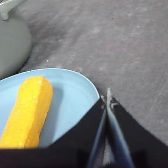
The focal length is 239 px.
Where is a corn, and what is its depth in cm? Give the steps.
Pixel: (29, 112)
Edge pixels: (12, 109), (45, 119)
Size in the image = √((45 − 12)² + (119 − 109)²) = 34 px
Physical size ≈ 3.9 cm
Distance = focal length × physical size ÷ size in the image = 239 × 3.9 ÷ 34 = 27.4 cm
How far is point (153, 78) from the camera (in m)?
0.327
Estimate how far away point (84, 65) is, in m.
0.389
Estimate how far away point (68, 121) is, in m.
0.285
